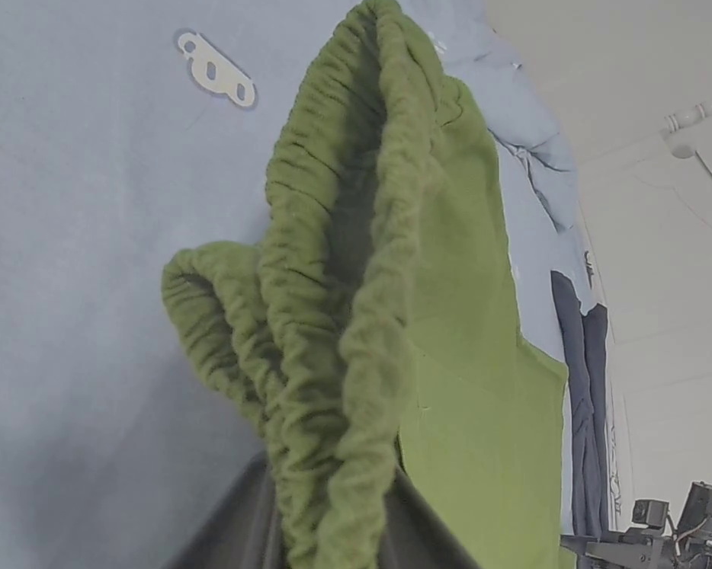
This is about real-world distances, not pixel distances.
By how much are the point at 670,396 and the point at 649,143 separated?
76.9 centimetres

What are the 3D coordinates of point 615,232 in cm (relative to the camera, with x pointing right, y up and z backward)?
(76.9, 14.1, -105.5)

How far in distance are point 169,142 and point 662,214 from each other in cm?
127.0

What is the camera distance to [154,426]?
112 millimetres

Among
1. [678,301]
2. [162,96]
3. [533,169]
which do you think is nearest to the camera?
[162,96]

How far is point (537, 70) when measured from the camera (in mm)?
1441

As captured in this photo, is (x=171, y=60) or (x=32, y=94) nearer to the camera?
(x=32, y=94)

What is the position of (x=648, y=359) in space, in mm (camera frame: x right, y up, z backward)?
(738, -196, -874)

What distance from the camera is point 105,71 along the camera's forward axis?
0.122 metres

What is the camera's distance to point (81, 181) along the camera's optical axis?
0.109m

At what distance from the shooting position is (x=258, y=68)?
0.639 feet

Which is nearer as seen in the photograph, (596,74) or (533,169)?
(533,169)

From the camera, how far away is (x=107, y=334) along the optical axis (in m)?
0.107

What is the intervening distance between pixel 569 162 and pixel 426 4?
0.542m

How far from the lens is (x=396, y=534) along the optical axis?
0.216 feet

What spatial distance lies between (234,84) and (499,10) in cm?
150.9

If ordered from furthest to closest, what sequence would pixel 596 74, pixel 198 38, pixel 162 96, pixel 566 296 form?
1. pixel 596 74
2. pixel 566 296
3. pixel 198 38
4. pixel 162 96

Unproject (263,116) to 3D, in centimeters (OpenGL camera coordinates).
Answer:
(-4.7, 8.7, -18.9)

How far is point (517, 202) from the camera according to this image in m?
0.600

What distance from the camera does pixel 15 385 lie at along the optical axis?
0.270ft

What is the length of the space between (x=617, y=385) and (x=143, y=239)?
1.113 metres

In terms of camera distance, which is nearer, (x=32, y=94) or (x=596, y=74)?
(x=32, y=94)

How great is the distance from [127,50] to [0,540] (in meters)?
0.179
